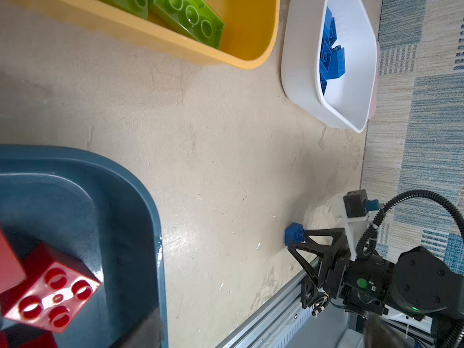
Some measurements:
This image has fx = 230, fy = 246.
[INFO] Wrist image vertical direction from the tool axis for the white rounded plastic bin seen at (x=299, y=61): up
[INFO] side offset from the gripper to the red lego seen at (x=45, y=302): 0.125 m left
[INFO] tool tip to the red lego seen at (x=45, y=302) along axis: 0.028 m
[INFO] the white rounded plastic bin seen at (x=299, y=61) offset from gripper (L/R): 0.043 m right
